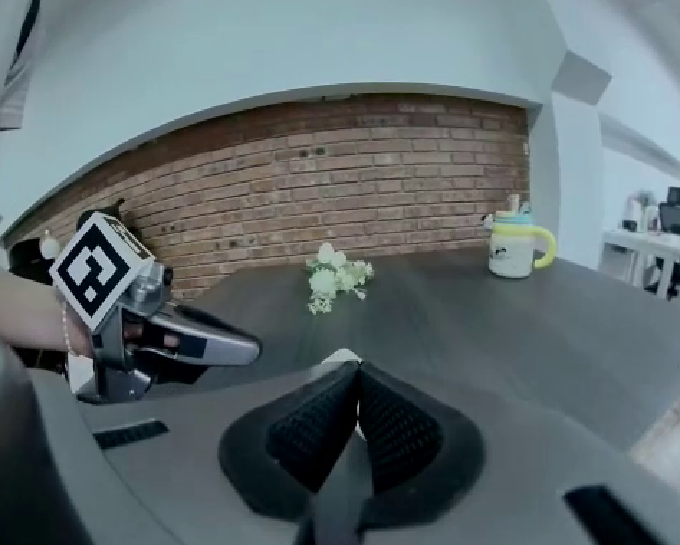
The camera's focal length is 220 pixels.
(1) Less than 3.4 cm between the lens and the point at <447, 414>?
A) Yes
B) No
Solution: B
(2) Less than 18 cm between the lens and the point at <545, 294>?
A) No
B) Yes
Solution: A
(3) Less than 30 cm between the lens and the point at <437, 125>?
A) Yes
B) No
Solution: B
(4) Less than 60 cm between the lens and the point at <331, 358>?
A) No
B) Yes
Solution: B
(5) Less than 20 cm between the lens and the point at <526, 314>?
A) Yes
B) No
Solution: B
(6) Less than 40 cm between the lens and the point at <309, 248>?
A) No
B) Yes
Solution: A
